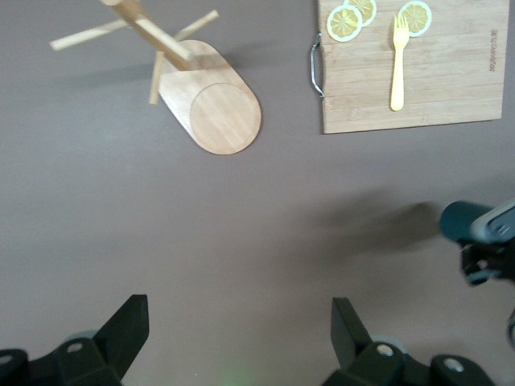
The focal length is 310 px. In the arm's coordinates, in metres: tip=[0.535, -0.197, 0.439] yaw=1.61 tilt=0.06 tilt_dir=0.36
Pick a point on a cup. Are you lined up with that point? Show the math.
Cup: at (466, 221)
Where the gripper would land: (250, 194)
Gap right in the image ≈ 0.307 m
Gap up in the image ≈ -0.020 m
Image right, in the arm's axes = (cos(yaw), sin(yaw)) = (cos(1.61), sin(1.61)) = (-0.039, 0.999)
Image up, in the arm's axes = (-sin(yaw), cos(yaw)) = (-0.999, -0.039)
Move = gap right * image right + gap up * image up = 0.307 * (-0.039, 0.999) + (-0.020) * (-0.999, -0.039) = (0.008, 0.307) m
Target = tip + move = (0.535, -0.197) + (0.008, 0.307) = (0.543, 0.110) m
Distance to move = sqrt(0.008^2 + 0.307^2) = 0.307 m
Lined up (within 0.02 m)? 0.307 >= 0.02, so no
